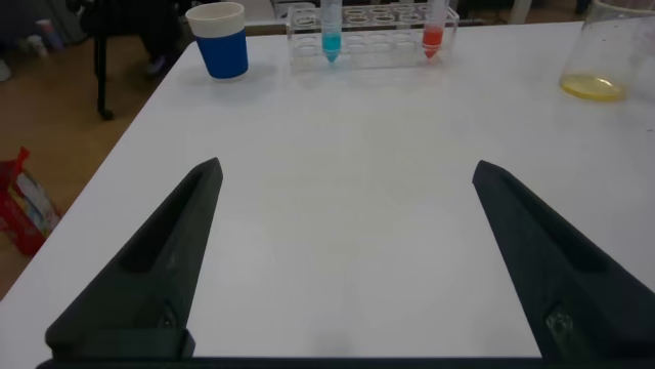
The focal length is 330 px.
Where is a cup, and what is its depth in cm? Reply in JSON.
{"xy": [217, 21], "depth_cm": 41.5}
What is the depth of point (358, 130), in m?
0.38
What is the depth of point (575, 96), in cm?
41.9
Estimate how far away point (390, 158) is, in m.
0.34
